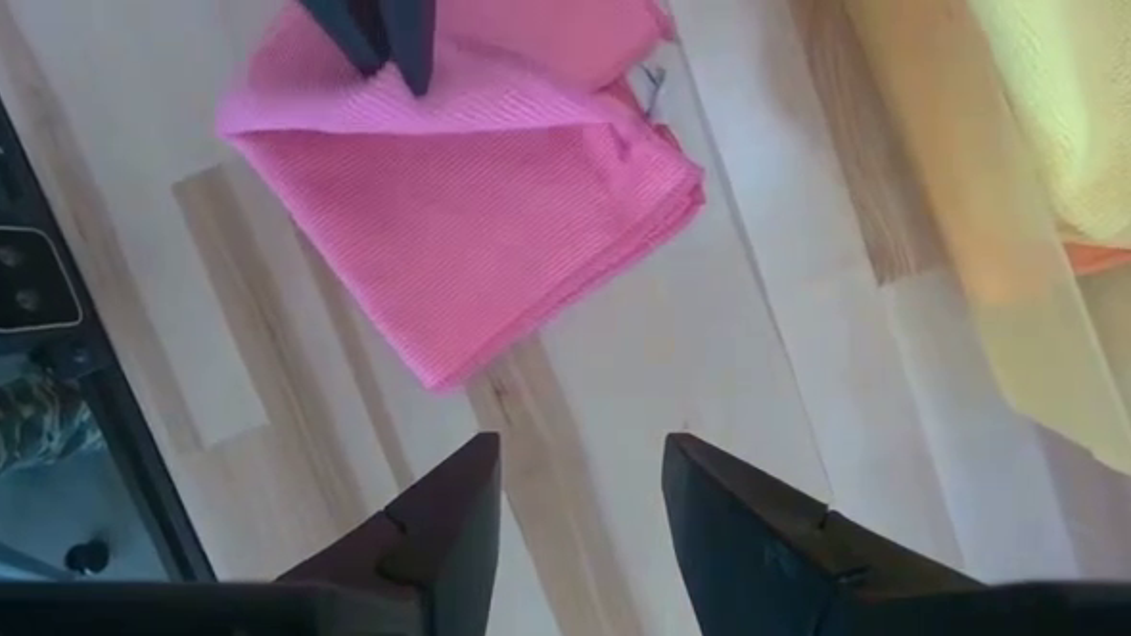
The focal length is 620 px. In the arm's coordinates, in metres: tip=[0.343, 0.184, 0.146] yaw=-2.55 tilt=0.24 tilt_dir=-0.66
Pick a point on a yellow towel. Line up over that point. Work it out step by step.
Yellow towel: at (1061, 39)
Spot straight below the gripper: (576, 343)
Error right in the picture ≈ 0.129 m
Error up in the picture ≈ 0.095 m
Picture right, in the arm's axes = (cos(yaw), sin(yaw)) = (cos(-2.55), sin(-2.55)) = (-0.830, -0.558)
Picture up, in the arm's axes = (-sin(yaw), cos(yaw)) = (0.558, -0.830)
Move = error right × picture right + error up × picture up = 0.129 × (-0.830, -0.558) + 0.095 × (0.558, -0.830) = (-0.054, -0.151) m
Target = tip + move = (0.343, 0.184) + (-0.054, -0.151) = (0.289, 0.033) m
Distance to move = √((-0.054)² + (-0.151)²) = 0.160 m
Lined up to begin with (within 0.02 m)? 0.160 ≥ 0.02, so no
